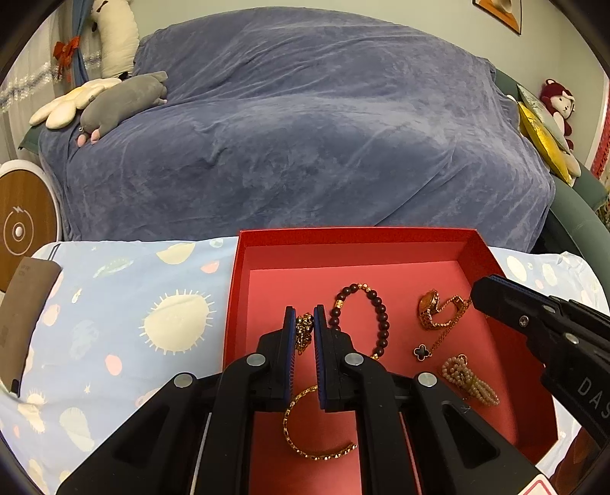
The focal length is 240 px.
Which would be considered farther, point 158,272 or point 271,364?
point 158,272

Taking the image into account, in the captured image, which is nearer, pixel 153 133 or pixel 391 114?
pixel 153 133

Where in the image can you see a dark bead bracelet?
[381, 324]

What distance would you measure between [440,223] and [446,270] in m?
0.53

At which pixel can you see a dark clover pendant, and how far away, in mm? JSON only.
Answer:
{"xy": [422, 352], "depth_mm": 170}

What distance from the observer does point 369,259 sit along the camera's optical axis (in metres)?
0.22

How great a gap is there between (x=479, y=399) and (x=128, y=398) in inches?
11.28

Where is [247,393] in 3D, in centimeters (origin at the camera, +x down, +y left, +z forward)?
(4.2, 1.8, 6.2)

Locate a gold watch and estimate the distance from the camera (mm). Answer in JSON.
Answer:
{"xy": [428, 304], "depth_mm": 184}

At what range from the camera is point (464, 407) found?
1.86 inches

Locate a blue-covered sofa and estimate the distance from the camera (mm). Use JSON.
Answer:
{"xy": [305, 133], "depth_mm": 554}

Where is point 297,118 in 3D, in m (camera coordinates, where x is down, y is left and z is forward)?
(-0.370, 0.025, 0.560)

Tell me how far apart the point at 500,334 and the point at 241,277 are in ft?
0.81

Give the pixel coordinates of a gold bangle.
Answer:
[305,437]

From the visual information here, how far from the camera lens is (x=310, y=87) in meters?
0.74

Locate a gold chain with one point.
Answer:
[304,332]

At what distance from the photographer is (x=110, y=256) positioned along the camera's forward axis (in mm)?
215

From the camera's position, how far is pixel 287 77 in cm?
72.4

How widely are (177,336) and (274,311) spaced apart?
86 millimetres

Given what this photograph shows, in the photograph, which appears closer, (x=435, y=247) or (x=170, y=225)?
(x=435, y=247)

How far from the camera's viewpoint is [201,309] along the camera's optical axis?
0.614 ft

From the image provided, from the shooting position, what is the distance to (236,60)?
0.71 m

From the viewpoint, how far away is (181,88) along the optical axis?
30.66 inches
